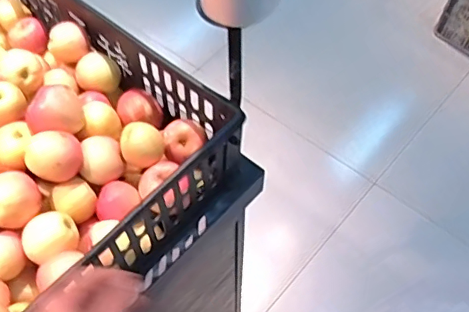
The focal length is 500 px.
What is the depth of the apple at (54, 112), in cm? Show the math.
Edge pixels: (25, 115), (84, 115)
True span ≈ 7.8 cm
Span in the image = 84 - 25 = 59 px
Distance from the camera = focal length · true span / span in the image = 500 · 7.8 / 59 = 66.1 cm
